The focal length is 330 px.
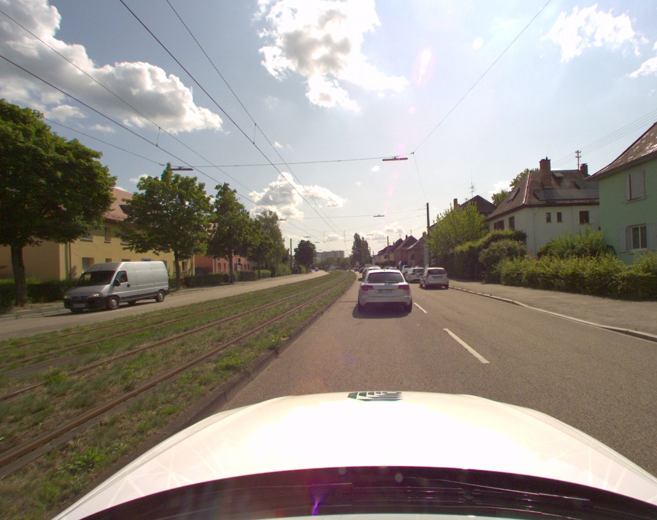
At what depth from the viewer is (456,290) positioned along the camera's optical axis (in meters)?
20.0

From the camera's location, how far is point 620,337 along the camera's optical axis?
6111 millimetres

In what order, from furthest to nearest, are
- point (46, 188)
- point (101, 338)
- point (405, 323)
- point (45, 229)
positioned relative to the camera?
point (45, 229) > point (46, 188) > point (405, 323) > point (101, 338)

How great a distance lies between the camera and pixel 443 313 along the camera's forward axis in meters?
10.4

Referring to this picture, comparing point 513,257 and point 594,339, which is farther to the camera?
point 513,257

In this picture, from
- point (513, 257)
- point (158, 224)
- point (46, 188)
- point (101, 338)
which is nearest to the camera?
point (101, 338)

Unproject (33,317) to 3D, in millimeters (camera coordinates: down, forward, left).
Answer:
(2603, 16757, 13165)

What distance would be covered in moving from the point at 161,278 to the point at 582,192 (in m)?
36.8

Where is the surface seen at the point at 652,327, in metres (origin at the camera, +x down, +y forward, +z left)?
(1.50, 6.53, -7.36)

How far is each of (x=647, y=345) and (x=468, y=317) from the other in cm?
434

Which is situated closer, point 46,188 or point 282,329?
point 282,329

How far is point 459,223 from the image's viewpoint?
1534 inches

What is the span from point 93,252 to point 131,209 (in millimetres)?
5071

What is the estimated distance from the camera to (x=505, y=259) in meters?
24.0

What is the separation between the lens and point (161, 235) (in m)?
35.5

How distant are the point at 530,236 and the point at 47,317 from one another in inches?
1348

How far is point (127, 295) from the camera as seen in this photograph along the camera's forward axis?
737 inches

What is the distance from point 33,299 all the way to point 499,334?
1111 inches

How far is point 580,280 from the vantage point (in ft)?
45.2

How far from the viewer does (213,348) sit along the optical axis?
621 cm

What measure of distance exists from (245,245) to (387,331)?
42.3 metres

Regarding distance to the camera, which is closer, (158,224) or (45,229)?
(45,229)

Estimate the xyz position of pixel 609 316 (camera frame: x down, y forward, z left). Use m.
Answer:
(1.59, 8.32, -7.94)
